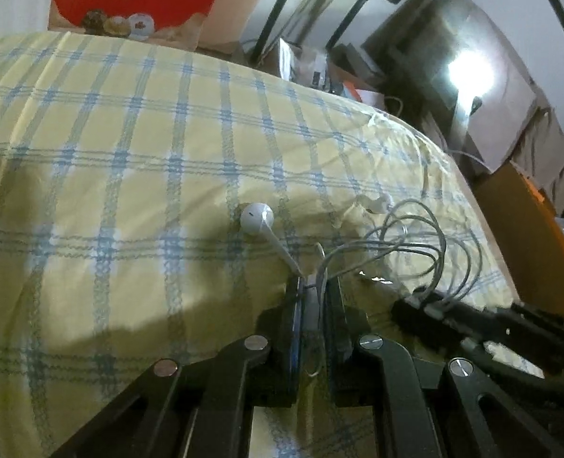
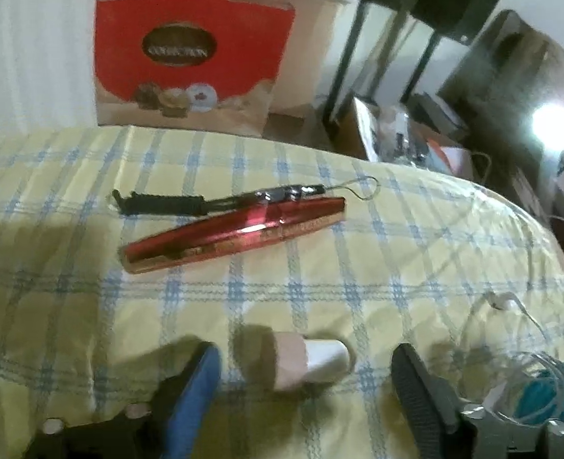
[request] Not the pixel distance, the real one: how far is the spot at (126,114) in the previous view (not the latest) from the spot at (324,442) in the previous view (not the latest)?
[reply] around 187 mm
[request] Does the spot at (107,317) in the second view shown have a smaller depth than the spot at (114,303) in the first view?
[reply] no
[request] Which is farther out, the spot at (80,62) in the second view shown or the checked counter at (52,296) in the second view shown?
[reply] the spot at (80,62) in the second view shown
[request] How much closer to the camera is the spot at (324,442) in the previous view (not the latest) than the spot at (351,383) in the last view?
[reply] 25 mm
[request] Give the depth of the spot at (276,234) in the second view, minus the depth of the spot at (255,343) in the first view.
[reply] 76 mm
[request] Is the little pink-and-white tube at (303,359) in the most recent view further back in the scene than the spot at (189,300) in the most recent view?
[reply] no
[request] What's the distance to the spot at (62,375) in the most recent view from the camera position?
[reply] around 95 mm
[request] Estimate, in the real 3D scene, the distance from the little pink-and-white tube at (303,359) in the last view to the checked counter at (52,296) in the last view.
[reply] around 117 mm
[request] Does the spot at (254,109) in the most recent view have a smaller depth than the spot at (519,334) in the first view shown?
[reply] no
